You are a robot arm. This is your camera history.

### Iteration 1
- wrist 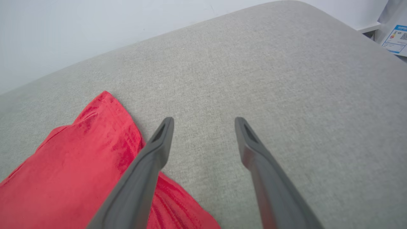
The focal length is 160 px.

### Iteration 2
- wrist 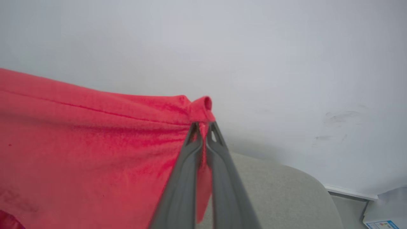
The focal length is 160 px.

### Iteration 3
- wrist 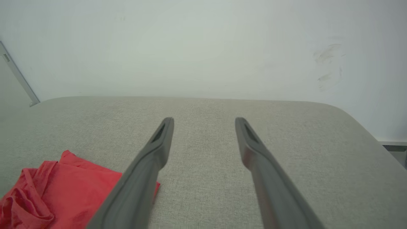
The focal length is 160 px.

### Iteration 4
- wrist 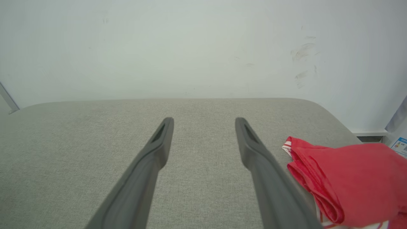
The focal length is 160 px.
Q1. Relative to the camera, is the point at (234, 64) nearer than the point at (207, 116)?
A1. no

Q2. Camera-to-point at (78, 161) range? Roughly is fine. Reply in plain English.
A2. 30 centimeters, roughly.

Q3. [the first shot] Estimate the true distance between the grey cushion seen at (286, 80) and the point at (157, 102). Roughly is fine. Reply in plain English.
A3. The distance is about 17 centimeters.

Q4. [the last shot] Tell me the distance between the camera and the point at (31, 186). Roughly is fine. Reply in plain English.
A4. 26 centimeters or so.

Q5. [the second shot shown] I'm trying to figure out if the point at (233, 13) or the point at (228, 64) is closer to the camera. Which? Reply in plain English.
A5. That's the point at (233, 13).

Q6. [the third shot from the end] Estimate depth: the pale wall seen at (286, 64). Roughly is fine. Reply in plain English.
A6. Around 34 centimeters.

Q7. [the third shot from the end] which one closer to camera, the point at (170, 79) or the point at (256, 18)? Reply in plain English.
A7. It's the point at (256, 18).

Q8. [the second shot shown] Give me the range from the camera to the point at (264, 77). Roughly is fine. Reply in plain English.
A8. Close to 38 centimeters.

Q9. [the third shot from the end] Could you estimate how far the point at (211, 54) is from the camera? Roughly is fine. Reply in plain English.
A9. It's 36 centimeters away.

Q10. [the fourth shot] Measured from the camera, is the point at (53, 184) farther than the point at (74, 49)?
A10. no

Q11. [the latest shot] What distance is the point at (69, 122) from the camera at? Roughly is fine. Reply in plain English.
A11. Depth: 43 centimeters.

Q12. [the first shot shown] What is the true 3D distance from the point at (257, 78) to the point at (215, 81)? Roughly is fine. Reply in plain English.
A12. It's about 6 centimeters.

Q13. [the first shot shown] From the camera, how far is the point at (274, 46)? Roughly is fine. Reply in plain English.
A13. About 24 centimeters.

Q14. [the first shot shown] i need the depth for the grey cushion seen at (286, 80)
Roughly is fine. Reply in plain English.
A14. It's roughly 20 centimeters from the lens.

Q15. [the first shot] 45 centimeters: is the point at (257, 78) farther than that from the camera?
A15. no

